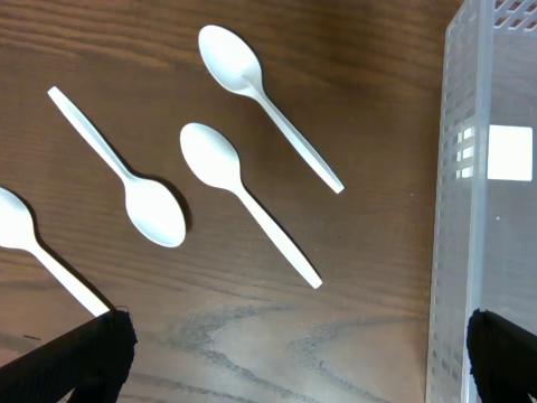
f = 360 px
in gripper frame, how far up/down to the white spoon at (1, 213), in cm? 6.3 down
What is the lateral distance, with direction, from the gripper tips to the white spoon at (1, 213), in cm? 23.7 to the left
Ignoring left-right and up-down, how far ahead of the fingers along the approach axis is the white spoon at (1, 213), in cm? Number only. 18.3
